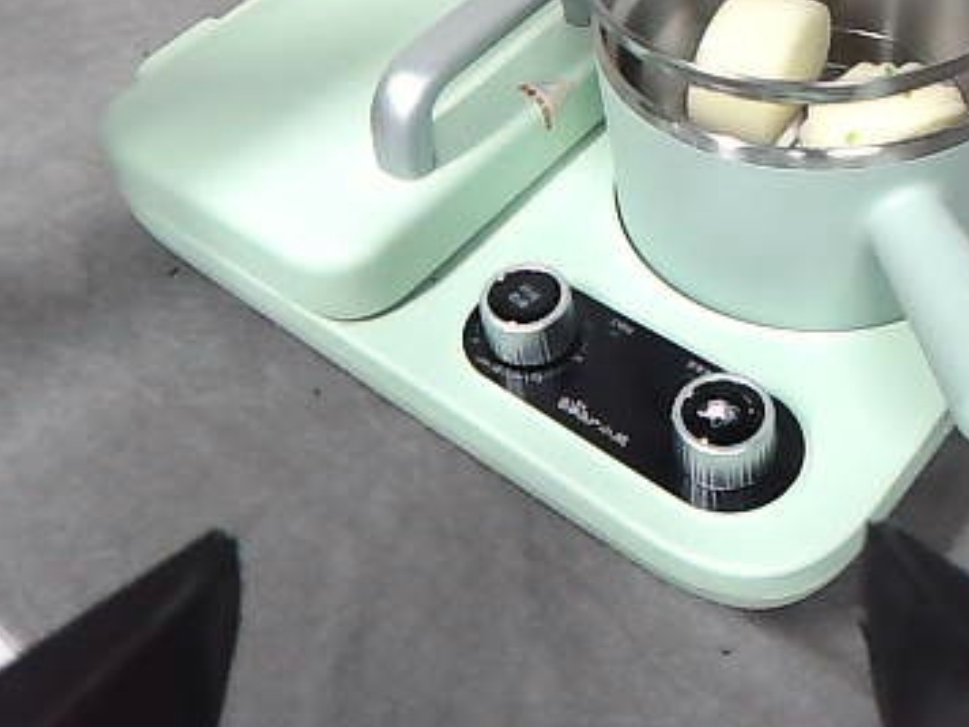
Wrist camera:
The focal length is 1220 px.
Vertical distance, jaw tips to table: 28.5 centimeters
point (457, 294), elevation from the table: 5.5 centimeters
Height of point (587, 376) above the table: 5.6 centimeters
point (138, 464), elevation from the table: 0.0 centimeters
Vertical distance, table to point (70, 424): 0.0 centimeters
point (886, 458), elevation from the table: 5.4 centimeters
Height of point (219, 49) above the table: 8.9 centimeters
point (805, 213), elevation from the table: 11.6 centimeters
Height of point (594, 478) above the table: 5.5 centimeters
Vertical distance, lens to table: 39.5 centimeters
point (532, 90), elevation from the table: 8.7 centimeters
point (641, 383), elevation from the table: 5.6 centimeters
